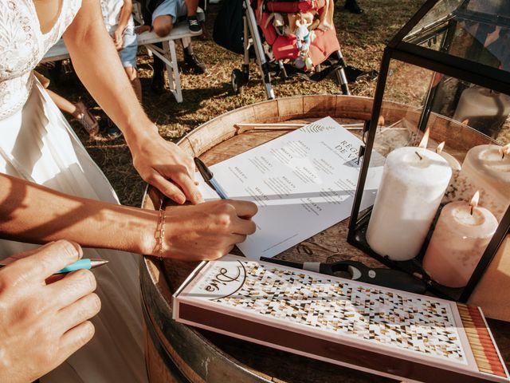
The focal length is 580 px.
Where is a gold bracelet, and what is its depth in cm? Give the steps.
Position in the image: (159, 234)
Edges: (158, 256), (162, 210)
Size in the image = sqrt((162 - 158)^2 + (256 - 210)^2) = 46 px
Real size ≈ 5.3 cm
Depth = focal length * real size / size in the image = 580 * 5.3 / 46 = 66.8 cm
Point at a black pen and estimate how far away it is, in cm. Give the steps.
Position in the image: (209, 178)
Edges: (194, 157), (225, 199)
Size in the image = sqrt((225 - 194)^2 + (199 - 157)^2) = 52 px
Real size ≈ 6.9 cm
Depth = focal length * real size / size in the image = 580 * 6.9 / 52 = 77.0 cm
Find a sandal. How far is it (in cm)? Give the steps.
Position in the image: (86, 119)
Edges: (76, 102), (96, 134)
Size in the image = sqrt((96 - 76)^2 + (134 - 102)^2) = 38 px
Real size ≈ 11.7 cm
Depth = focal length * real size / size in the image = 580 * 11.7 / 38 = 178.6 cm
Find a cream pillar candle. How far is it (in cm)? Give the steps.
Position in the image: (407, 201)
Edges: (387, 255), (425, 143)
Size in the image = sqrt((425 - 387)^2 + (255 - 143)^2) = 118 px
Real size ≈ 12.5 cm
Depth = focal length * real size / size in the image = 580 * 12.5 / 118 = 61.4 cm
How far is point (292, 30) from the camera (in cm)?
157.9
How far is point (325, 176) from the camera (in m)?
0.79
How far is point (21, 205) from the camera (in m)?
0.65
